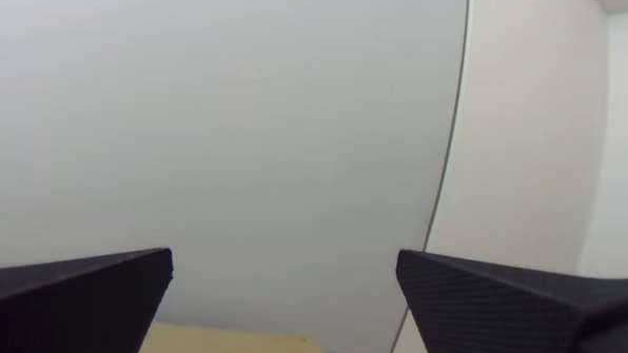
As for pixel (347, 234) and pixel (118, 181), the farther away is pixel (347, 234).
Pixel (195, 6) appears at a camera distance of 0.544 m.
The depth of pixel (193, 44) is 0.554 m.
In camera coordinates, pixel (86, 224) has a depth of 0.524 m.
By my estimate, pixel (260, 148) is 0.627 m from the camera.
